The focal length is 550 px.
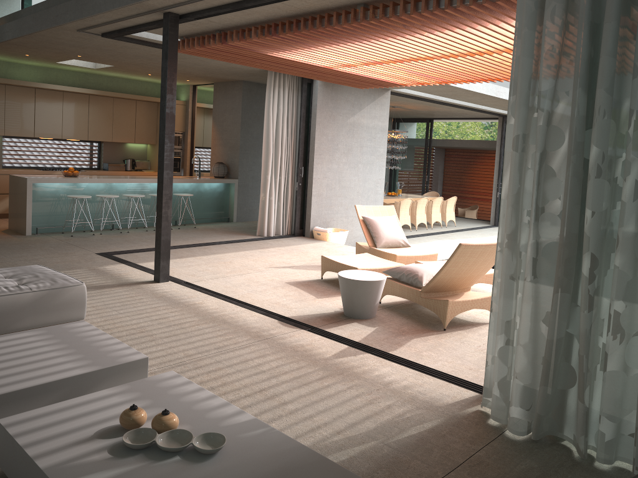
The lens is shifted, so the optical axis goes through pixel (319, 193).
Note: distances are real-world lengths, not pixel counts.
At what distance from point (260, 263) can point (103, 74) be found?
21.6 ft

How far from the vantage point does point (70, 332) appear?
12.0 ft

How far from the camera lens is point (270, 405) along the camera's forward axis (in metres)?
3.31

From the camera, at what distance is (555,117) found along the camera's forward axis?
3100 mm

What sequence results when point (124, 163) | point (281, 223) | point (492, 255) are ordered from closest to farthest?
point (492, 255), point (281, 223), point (124, 163)

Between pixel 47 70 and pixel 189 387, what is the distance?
10.1 meters

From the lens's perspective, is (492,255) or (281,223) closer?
(492,255)

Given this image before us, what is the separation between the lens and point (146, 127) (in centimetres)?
1236

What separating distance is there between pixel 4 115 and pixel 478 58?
8601mm

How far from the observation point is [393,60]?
22.9ft

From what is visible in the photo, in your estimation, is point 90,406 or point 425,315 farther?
point 425,315

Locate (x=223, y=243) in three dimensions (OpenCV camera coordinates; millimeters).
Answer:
(-1539, 814, 8918)

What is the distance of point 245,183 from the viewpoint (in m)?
11.7

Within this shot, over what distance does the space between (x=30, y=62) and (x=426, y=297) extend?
29.7ft

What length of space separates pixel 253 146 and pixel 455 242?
16.6ft

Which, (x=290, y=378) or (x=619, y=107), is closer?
(x=619, y=107)

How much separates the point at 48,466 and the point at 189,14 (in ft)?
15.7

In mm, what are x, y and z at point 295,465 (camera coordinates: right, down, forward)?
(-98, 1115, 2247)

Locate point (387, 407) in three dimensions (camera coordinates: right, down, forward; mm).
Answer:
(420, 1315, 3363)

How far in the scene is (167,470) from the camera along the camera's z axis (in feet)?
7.09

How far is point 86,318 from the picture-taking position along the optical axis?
4722 mm

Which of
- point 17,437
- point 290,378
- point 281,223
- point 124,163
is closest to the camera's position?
point 17,437

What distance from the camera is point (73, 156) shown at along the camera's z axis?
11776mm
